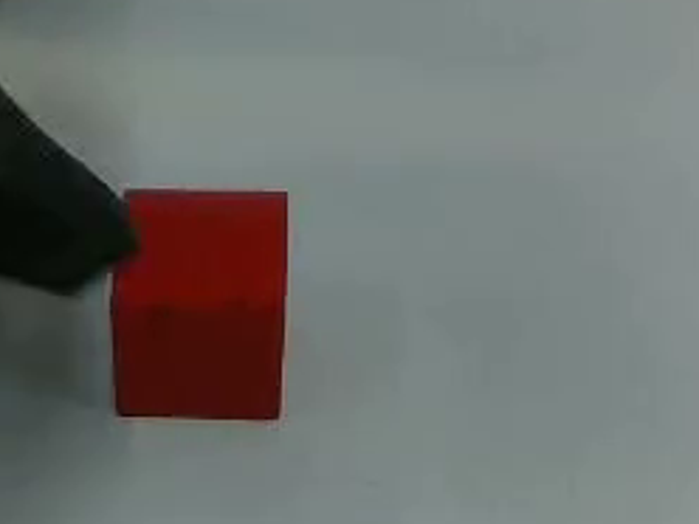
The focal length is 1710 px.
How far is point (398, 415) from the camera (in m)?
0.510
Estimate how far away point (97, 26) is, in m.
0.640
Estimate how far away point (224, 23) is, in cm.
63.8
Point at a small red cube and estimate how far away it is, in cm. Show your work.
Position in the image: (204, 288)
Edges: (200, 192), (200, 418)
Apparent span = 418 - 192 = 226 px
Actual span ≈ 6.6 cm
Depth = focal length × actual span / apparent span = 1710 × 6.6 / 226 = 49.9 cm
